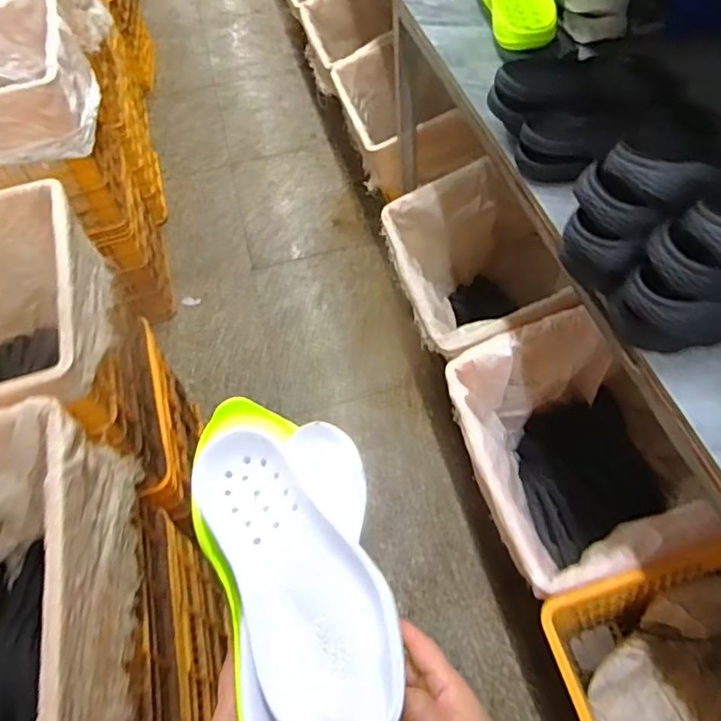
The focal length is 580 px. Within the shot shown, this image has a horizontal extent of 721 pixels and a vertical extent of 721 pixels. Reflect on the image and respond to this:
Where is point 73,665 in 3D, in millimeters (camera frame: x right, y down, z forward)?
(-318, 339, 644)

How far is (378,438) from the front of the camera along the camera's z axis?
1.66 m

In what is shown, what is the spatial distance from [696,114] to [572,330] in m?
0.46

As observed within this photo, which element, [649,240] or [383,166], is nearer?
[649,240]

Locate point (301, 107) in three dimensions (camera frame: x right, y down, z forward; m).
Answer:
(-0.268, -1.162, 2.711)

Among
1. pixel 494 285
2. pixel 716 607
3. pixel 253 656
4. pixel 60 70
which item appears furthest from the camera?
pixel 494 285

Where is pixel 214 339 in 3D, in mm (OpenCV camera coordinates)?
(-474, -67, 1904)

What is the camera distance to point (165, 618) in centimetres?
99.6

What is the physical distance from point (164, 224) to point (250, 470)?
2.04 m

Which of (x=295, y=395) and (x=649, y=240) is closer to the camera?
(x=649, y=240)

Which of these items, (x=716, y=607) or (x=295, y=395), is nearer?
(x=716, y=607)

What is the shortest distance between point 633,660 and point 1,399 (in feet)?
3.60

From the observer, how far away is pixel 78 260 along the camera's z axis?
103.1 centimetres

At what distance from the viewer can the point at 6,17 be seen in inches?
61.22

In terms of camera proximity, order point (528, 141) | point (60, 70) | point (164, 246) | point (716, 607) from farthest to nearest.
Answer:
point (164, 246)
point (60, 70)
point (716, 607)
point (528, 141)

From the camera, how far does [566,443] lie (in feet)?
4.41

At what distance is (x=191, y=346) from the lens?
1.90 m

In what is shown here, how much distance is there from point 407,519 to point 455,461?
0.732 feet

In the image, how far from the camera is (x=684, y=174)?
21.43 inches

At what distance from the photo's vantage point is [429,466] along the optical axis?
158.6 centimetres

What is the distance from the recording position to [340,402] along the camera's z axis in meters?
1.74

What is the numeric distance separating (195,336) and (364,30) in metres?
1.41

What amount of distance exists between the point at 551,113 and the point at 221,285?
1.52 meters
